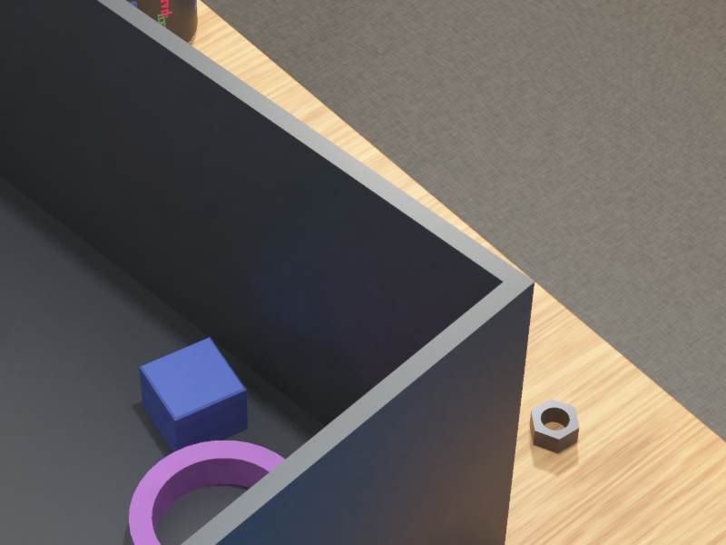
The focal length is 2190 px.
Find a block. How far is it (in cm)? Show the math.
Location: (193, 395)
Edge pixels: (175, 351), (212, 440)
Apparent size = sqrt((212 - 175)**2 + (440 - 351)**2) = 96 px
Real size ~ 5.5 cm
Depth = focal length * real size / apparent size = 2190 * 5.5 / 96 = 125.5 cm
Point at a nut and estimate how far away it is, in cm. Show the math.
Location: (558, 416)
Edge pixels: (549, 400), (559, 452)
Apparent size = sqrt((559 - 549)**2 + (452 - 400)**2) = 53 px
Real size ~ 3.1 cm
Depth = focal length * real size / apparent size = 2190 * 3.1 / 53 = 128.1 cm
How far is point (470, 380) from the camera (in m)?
1.054
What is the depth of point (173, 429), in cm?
122.6
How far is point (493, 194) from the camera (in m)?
2.711
